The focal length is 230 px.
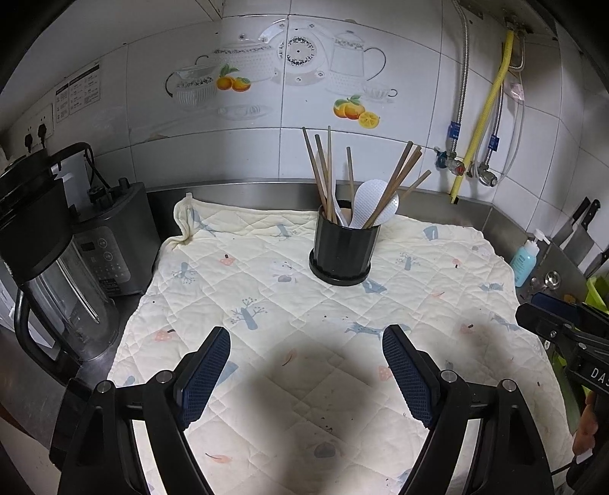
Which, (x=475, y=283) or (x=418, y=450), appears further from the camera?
(x=475, y=283)

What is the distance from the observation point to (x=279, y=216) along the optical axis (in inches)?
18.89

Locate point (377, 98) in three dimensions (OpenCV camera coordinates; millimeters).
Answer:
(145, -335, 369)

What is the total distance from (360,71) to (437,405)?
1.655 feet

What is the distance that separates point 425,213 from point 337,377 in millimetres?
464

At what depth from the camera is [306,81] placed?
1.112 ft

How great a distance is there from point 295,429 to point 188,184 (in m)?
0.47

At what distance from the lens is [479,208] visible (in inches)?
21.25

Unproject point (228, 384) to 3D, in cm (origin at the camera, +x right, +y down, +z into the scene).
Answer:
(-9.2, 14.4, 24.4)

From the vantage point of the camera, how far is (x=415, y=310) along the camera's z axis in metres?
0.36

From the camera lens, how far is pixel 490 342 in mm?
299

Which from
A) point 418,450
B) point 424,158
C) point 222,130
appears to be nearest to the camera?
point 418,450

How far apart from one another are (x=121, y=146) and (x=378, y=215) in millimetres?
536

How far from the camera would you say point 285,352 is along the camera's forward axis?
0.29 m

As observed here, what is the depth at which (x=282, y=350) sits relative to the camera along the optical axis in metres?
0.29

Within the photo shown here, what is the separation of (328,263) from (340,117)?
0.29 meters

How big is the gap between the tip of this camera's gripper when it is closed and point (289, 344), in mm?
185

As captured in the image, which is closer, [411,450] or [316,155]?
[411,450]

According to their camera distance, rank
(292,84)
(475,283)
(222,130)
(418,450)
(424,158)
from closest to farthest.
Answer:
(418,450)
(292,84)
(222,130)
(475,283)
(424,158)

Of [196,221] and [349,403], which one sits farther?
[196,221]

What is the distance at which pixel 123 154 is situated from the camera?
0.35m

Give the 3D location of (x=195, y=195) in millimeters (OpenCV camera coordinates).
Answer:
(-225, -141, 432)

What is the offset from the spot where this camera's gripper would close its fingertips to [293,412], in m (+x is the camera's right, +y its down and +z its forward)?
(-0.013, 0.132, 0.096)

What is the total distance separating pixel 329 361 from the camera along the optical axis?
0.927ft

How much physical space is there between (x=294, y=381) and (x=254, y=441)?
0.09m

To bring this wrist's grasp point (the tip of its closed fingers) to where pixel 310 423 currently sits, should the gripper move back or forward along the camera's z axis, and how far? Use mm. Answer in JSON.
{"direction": "forward", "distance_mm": 87}

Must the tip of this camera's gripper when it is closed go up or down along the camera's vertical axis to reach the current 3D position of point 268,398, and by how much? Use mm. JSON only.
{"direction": "down", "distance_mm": 120}
